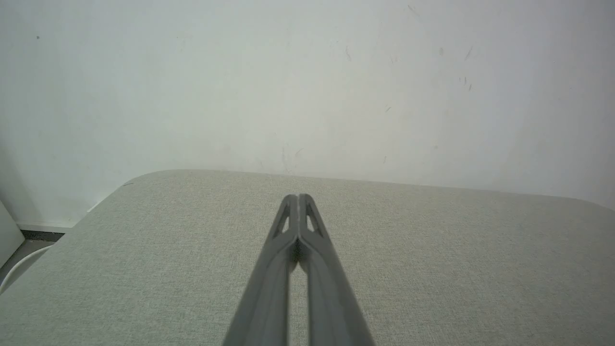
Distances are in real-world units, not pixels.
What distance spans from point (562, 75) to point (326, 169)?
2.099 feet

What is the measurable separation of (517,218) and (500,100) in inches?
13.41

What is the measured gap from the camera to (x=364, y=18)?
505mm

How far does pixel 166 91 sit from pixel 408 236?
0.634 meters

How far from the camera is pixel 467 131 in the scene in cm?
61.7

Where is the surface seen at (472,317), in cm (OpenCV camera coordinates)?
(16.7, 13.6, 22.9)

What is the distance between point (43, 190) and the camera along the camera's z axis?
2.402 ft

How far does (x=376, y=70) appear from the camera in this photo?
552 millimetres

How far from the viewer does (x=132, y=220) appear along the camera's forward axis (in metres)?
0.318

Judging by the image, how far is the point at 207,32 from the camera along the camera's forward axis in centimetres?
52.1

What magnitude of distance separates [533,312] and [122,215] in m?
0.523

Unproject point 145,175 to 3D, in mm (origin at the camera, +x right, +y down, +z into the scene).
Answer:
(-305, -14, 441)

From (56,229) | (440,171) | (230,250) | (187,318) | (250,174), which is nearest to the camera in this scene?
(187,318)

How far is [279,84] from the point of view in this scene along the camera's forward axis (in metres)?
0.572

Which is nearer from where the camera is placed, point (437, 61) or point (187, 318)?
point (187, 318)

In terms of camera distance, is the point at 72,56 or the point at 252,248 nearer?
the point at 252,248

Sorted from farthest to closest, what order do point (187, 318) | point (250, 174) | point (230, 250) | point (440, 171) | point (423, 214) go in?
point (440, 171)
point (250, 174)
point (423, 214)
point (230, 250)
point (187, 318)

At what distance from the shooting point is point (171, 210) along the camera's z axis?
0.347 m

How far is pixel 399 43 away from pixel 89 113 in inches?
31.93

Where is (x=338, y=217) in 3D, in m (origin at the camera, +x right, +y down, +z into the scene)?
(0.049, 0.053, 0.358)

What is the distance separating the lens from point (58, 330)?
18.4 cm

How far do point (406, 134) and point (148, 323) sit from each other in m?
0.639

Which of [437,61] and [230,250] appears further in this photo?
[437,61]
